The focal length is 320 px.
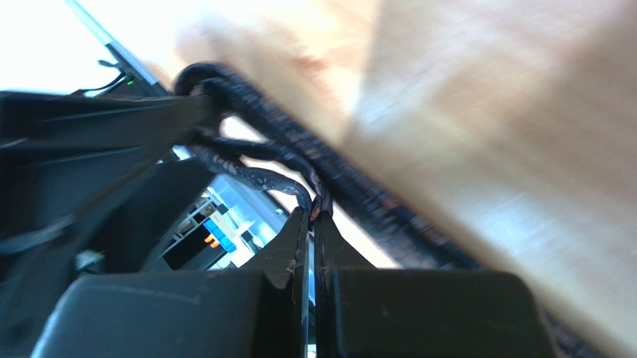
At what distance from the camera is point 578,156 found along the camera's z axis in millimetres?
60

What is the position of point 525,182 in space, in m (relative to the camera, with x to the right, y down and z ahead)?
(0.049, 0.001, 0.073)

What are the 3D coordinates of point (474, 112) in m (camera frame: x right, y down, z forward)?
(0.036, -0.015, 0.071)

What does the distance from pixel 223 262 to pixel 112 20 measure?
12.649 ft

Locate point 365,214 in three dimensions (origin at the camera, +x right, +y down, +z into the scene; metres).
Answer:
(0.021, 0.015, 0.133)

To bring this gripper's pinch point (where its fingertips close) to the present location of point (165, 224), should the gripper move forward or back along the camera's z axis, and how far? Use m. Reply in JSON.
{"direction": "forward", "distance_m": 0.041}

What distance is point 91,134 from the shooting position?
0.137 m

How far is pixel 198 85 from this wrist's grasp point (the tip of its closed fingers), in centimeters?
9.6

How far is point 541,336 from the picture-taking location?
3.0cm

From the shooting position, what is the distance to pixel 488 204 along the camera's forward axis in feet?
0.287

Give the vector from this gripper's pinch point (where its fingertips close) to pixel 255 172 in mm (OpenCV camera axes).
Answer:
(-27, -20, 1)

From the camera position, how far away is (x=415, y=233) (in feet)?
0.395

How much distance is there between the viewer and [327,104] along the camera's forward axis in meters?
0.119

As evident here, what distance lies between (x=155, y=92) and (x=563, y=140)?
1.560 feet

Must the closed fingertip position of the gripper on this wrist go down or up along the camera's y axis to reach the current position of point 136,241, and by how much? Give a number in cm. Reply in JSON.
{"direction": "down", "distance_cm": 2.0}

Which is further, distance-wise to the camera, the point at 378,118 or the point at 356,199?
the point at 356,199

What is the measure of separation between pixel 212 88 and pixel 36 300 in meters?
0.117

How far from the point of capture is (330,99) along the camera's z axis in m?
0.115

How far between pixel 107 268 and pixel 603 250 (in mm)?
211

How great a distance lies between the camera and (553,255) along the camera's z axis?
0.082 metres

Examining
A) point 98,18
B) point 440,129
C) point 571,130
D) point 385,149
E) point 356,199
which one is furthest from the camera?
point 98,18

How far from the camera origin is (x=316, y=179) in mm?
138

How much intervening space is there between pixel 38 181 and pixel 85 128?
28 millimetres

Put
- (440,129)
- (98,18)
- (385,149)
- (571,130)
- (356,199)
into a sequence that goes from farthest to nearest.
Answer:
(98,18)
(356,199)
(385,149)
(440,129)
(571,130)

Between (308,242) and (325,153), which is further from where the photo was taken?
(325,153)

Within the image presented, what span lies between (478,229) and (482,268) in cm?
2.2

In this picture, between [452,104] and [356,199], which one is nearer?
[452,104]
